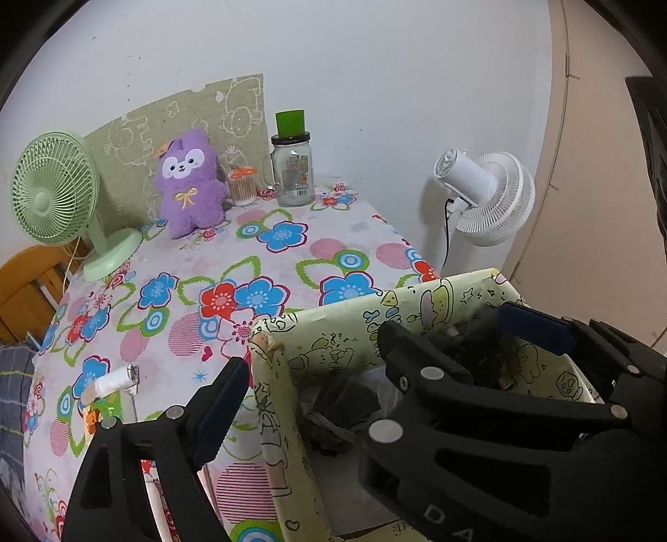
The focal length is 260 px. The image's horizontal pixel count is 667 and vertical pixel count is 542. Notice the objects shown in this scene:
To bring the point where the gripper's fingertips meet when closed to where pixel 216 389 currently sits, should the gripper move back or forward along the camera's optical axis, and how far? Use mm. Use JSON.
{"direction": "back", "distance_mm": 44}

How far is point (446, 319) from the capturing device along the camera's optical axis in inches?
7.72

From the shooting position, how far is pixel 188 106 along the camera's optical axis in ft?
1.207

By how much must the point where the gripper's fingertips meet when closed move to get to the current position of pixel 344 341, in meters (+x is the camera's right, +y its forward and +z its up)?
(0.006, 0.045, 0.000)

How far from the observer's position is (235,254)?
1.223 ft

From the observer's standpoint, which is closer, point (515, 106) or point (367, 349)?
point (367, 349)

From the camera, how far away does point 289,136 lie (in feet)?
1.279

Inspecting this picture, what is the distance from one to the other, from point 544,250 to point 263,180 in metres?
1.120

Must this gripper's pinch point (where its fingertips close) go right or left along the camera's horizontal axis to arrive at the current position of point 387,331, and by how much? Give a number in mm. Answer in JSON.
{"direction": "right", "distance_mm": 22}

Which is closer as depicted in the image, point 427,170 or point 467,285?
point 467,285

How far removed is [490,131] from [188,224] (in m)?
0.928

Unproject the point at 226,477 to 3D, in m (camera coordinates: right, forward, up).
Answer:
(-0.091, 0.158, -0.154)

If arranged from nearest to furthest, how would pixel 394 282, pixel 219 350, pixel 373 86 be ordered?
pixel 219 350
pixel 394 282
pixel 373 86

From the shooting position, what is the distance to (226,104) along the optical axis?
1.315ft

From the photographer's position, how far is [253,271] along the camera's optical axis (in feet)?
1.126

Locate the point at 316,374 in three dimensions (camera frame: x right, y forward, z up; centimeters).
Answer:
(-1.6, 19.3, -6.5)

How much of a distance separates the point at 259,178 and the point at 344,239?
12.24 inches

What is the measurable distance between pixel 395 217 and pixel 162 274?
0.656m

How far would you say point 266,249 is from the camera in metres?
0.380

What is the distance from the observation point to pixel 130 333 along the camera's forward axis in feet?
0.860

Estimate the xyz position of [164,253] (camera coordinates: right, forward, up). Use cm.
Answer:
(-31.5, 39.0, 6.9)

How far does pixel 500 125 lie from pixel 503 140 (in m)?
0.062

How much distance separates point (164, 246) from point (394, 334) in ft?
1.574

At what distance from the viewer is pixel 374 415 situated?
0.163 meters

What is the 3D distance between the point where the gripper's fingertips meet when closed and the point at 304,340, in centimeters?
3.9

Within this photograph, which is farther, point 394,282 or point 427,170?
point 427,170

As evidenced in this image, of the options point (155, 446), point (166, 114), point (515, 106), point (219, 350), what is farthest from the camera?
point (515, 106)
